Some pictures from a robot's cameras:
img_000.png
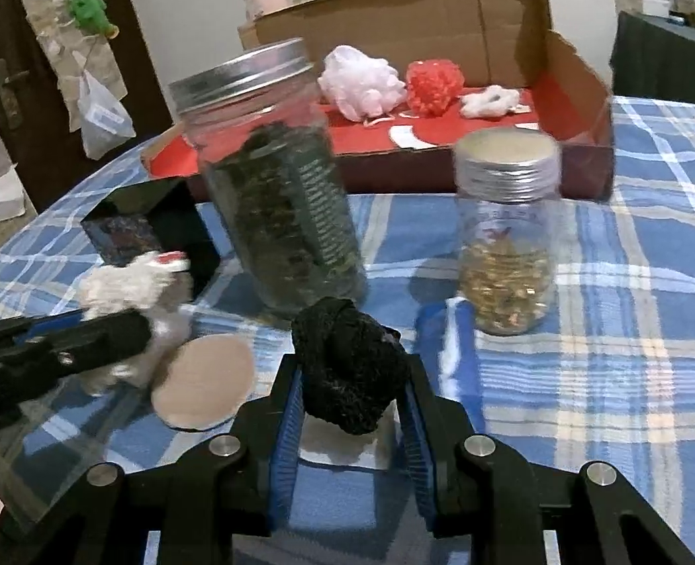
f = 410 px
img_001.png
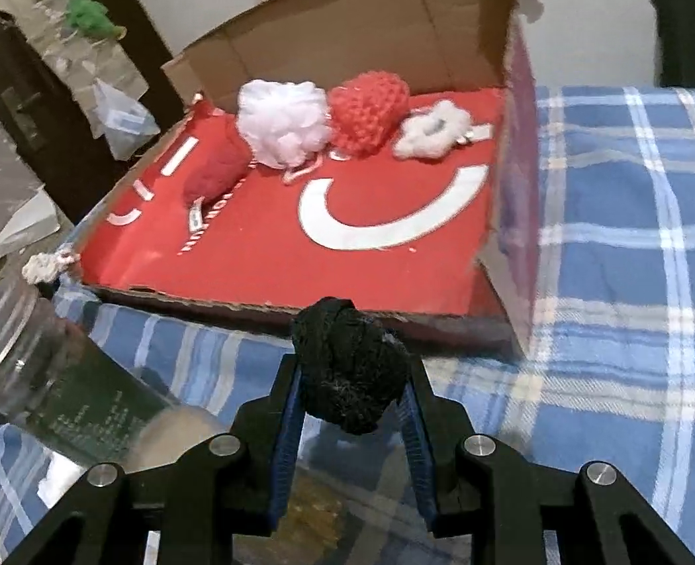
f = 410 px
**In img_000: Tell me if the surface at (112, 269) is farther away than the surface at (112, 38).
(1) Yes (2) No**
(2)

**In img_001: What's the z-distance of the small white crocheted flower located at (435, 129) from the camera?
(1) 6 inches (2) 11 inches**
(2)

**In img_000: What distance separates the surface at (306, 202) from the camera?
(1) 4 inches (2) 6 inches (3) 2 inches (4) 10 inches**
(2)

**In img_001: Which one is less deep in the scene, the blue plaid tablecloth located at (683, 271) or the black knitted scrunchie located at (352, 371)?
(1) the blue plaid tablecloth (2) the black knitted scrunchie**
(2)

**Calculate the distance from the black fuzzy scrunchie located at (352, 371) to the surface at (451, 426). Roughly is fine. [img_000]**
1 inch

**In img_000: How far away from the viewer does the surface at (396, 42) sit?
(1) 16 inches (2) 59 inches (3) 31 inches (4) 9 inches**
(1)

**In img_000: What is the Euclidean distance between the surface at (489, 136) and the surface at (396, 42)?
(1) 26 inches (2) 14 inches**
(2)

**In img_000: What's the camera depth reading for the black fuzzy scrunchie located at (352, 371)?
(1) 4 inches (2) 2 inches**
(1)

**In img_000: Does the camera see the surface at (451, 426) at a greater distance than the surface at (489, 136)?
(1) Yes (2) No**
(2)

